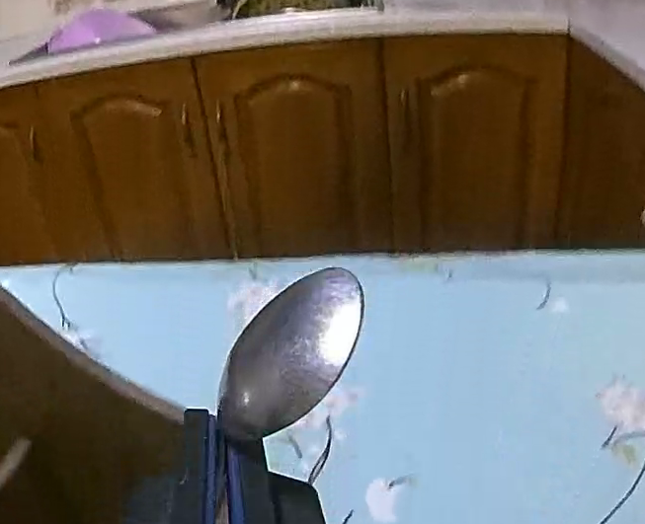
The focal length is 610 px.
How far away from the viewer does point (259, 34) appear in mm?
1046

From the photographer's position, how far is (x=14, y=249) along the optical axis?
1.348 meters

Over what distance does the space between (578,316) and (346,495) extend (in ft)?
0.651

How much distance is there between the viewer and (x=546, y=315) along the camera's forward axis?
38.3cm

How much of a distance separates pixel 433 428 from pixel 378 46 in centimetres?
88.1

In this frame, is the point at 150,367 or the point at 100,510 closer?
the point at 100,510

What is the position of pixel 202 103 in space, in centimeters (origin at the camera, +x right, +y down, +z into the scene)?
(-22.4, -30.7, 113.1)

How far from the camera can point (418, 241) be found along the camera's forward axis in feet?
4.161

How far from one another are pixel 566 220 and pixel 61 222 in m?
1.094

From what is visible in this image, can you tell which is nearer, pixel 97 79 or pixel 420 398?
pixel 420 398

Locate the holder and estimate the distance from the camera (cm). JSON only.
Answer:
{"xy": [23, 393], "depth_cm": 14.9}

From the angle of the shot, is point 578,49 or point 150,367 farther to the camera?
point 578,49

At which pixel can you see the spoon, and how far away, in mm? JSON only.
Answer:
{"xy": [294, 353], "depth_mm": 122}

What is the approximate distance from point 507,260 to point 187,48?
0.838 meters

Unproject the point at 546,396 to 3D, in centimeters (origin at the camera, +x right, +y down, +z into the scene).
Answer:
(13.0, 7.4, 32.6)

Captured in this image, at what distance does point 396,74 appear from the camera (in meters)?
1.083

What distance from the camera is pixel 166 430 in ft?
0.465

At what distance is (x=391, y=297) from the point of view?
414 mm

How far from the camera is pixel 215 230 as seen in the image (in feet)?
4.219
